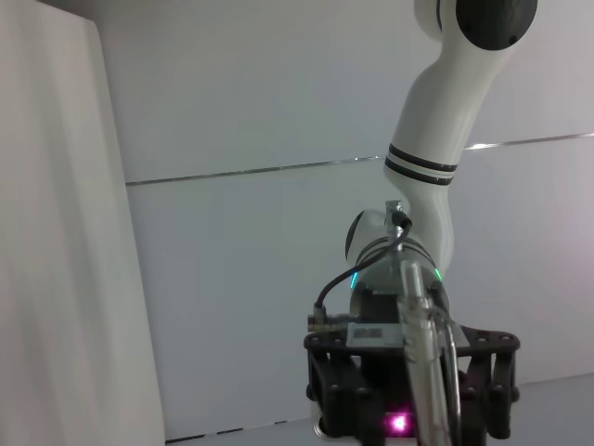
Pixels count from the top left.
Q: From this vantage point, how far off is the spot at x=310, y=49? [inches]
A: 29.8
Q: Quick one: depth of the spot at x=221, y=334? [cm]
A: 84.4
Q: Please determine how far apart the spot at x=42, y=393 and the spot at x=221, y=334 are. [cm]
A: 47.4
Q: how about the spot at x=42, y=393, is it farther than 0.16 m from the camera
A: yes
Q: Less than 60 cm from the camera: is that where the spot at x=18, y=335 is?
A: yes
